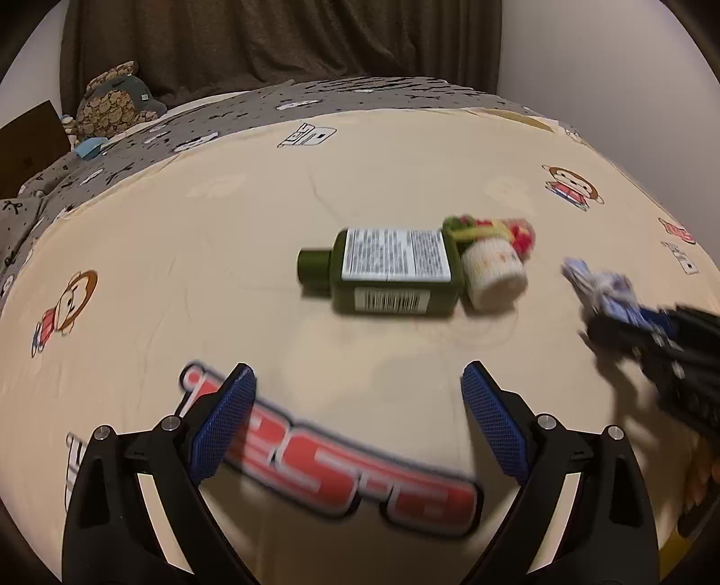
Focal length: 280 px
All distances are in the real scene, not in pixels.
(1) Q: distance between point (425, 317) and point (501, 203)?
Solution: 14.7 cm
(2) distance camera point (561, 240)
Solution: 18.1 cm
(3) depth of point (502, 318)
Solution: 13.6 cm
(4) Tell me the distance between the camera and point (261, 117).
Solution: 43.0 cm
